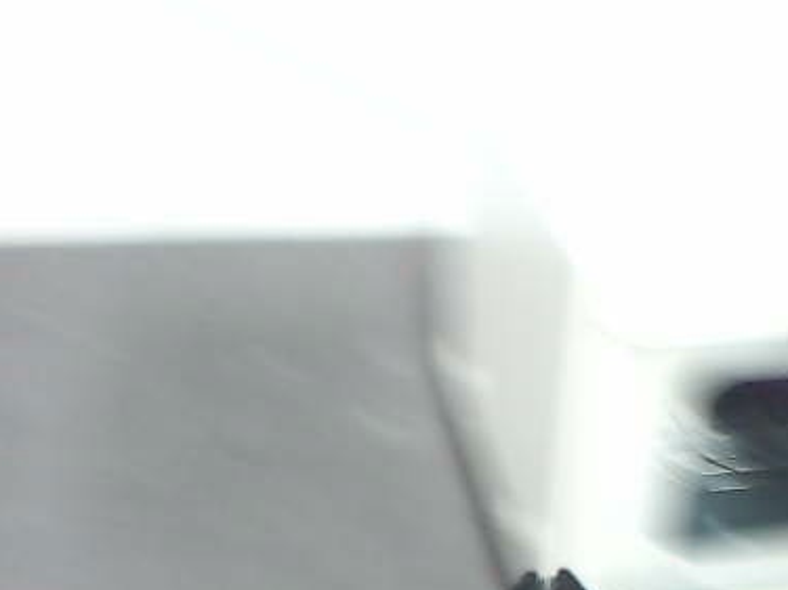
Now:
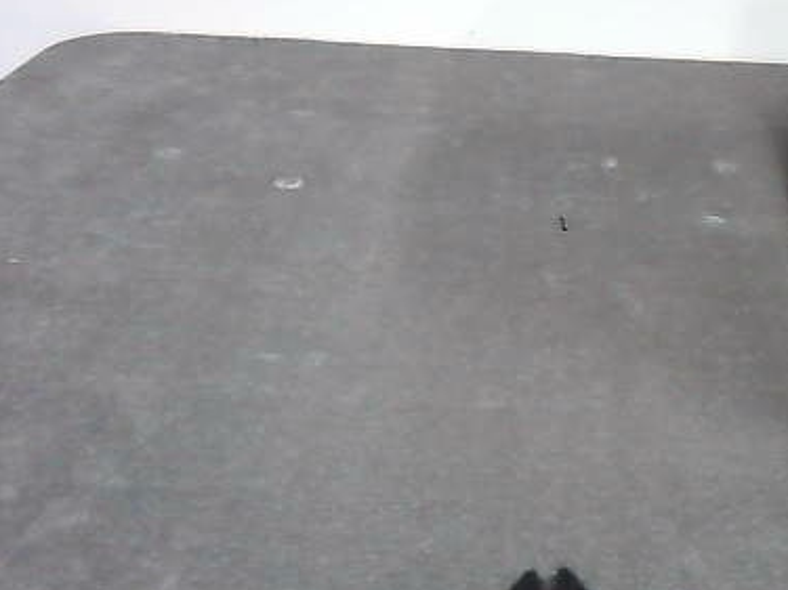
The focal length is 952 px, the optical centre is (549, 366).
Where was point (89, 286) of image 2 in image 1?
out of view
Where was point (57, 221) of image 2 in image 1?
out of view
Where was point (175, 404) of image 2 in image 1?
out of view
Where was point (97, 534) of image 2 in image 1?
out of view
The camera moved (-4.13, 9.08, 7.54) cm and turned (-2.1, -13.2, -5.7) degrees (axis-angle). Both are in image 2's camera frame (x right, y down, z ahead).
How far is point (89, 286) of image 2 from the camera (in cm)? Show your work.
Same point in image 1: out of view, so can't triangulate
Depth by eye ≈ 40.3 cm
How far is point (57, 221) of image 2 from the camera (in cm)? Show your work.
Same point in image 1: out of view, so can't triangulate
Depth by eye ≈ 45.1 cm
